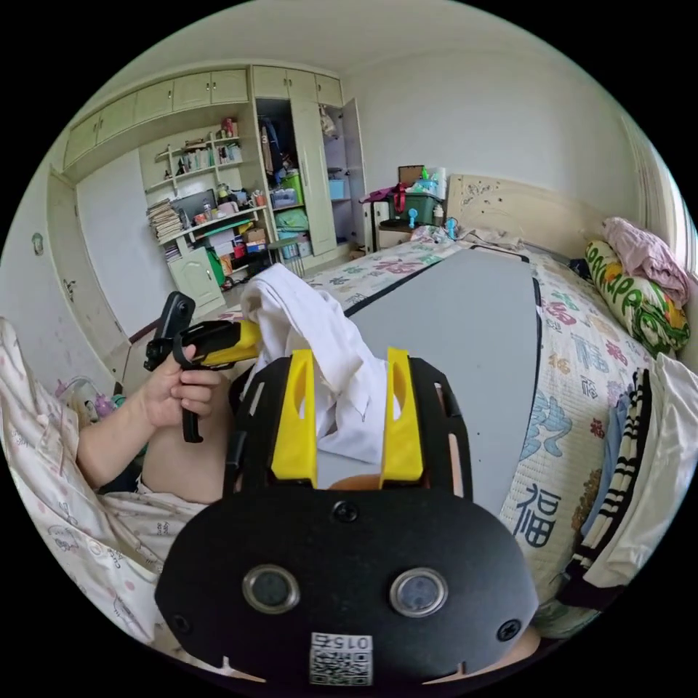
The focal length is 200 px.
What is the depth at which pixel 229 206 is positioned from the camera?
9.089 feet

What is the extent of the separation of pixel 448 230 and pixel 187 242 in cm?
447.6

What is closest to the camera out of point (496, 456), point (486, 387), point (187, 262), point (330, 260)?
point (496, 456)

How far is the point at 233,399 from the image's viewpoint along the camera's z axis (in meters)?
0.63

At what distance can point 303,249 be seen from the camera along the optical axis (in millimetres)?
4207

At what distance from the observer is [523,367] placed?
0.58m

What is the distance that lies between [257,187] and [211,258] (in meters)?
1.69

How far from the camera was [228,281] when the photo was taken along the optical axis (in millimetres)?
3955

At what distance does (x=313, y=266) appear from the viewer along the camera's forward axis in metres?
4.50

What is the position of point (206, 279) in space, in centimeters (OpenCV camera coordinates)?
(-266.7, -144.3, 313.3)

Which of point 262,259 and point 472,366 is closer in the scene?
point 472,366

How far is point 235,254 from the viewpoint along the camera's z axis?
363.5 centimetres

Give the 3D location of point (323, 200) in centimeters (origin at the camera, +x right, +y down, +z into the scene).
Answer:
(-55.9, -346.9, 375.4)

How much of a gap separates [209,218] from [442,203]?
4.24m

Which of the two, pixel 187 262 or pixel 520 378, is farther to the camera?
pixel 187 262

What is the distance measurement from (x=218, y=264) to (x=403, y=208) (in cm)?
371.2

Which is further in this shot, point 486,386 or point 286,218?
point 286,218

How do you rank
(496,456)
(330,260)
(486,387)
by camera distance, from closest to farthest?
(496,456) < (486,387) < (330,260)

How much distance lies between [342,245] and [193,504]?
5452mm

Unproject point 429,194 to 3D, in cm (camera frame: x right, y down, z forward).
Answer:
(136.0, -271.6, 263.6)

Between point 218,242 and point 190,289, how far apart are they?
112.0 cm

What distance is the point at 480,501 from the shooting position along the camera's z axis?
1.079 ft

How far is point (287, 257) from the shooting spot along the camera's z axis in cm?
407.3
